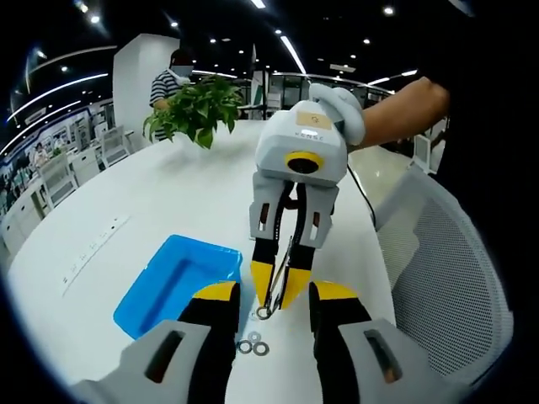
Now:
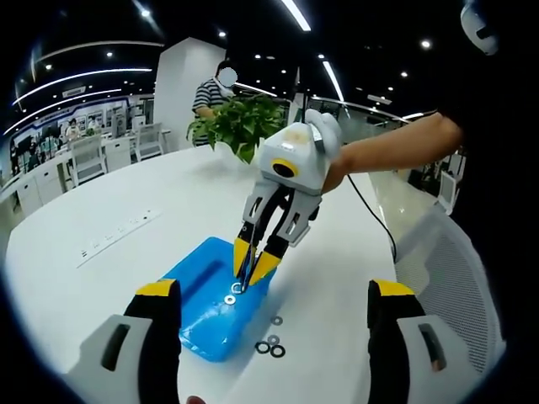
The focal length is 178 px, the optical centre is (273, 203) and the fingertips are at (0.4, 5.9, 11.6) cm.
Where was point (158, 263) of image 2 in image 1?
[130, 271]
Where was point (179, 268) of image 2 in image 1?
[146, 274]
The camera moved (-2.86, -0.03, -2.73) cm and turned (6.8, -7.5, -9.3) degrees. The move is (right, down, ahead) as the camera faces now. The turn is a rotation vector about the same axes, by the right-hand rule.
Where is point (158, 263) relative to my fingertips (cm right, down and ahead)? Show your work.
In image 1: (130, 271)
Lens distortion: too large to triangulate
Depth: about 26.5 cm
Right of the camera: about -21.0 cm
Down from the camera: about 11.0 cm
From the fingertips = (right, down, depth) - fingertips = (-21.0, 11.0, 26.5) - (0.4, 5.9, 11.6) = (-21.4, 5.1, 14.9) cm
Between the fingers? no
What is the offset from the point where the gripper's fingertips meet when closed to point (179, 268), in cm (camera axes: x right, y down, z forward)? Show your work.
In image 1: (146, 274)
Lens distortion: too large to triangulate
Depth: about 21.4 cm
Right of the camera: about -13.1 cm
Down from the camera: about 9.1 cm
From the fingertips = (right, down, depth) - fingertips = (-13.1, 9.1, 21.4) - (0.4, 5.9, 11.6) = (-13.5, 3.2, 9.8) cm
Between the fingers? no
